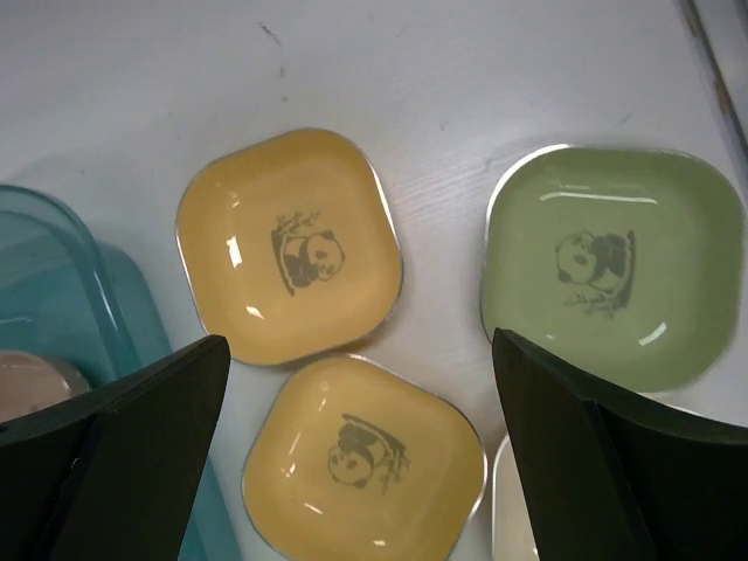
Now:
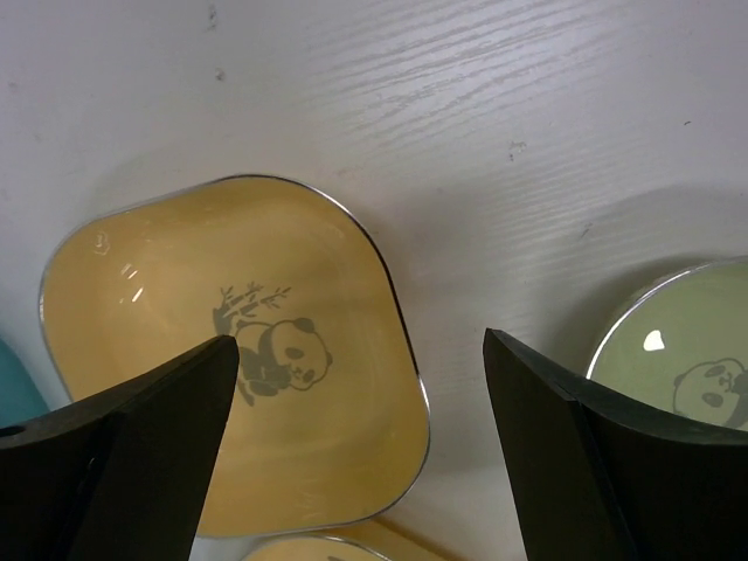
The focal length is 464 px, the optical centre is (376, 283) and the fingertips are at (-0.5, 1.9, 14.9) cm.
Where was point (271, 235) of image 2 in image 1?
[310, 178]
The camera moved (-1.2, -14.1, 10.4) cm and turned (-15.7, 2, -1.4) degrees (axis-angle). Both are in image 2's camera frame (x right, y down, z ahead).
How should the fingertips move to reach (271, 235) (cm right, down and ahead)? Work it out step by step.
Match in image 1: (310, 178)
Lens distortion: small
Without the rotation = (310, 178) rotated by (15.7, -2, 1.4) degrees = (290, 28)
Shift in y = 28 - 235 = -207 px
Pixels from centre = 28 - 283 = -255 px
Depth = (focal length * move down - pixels from centre * move ahead) / shift = (464 * (-14.1) - (-255) * 10.4) / (-207) = (-6542.4 - (-2652)) / (-207) = -3890.4 / (-207) = 18.8 cm
Right of the camera = (x - centre x) * depth / focal length = (271 - 376) * 18.8 / 464 = -4.3 cm
Down from the camera = (y - centre y) * depth / focal length = (235 - 283) * 18.8 / 464 = -1.9 cm
Offset = (right, down, depth) - fingertips = (-4.3, -1.9, 18.8) - (-0.5, 1.9, 14.9) = (-3.8, -3.8, 3.9) cm
Between the fingers? no
